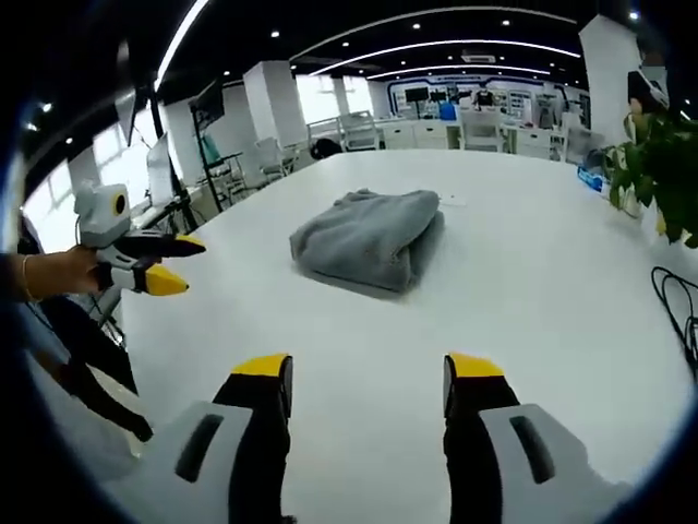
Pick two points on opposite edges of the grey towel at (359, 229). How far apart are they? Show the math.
Actual size ≈ 18.2 cm
Edges: (312, 219), (432, 245)
Apparent size = √((432 - 312)² + (245 - 219)²) = 123 px
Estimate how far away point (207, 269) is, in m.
0.38
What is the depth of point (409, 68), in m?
5.06
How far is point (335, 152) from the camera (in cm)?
254.8
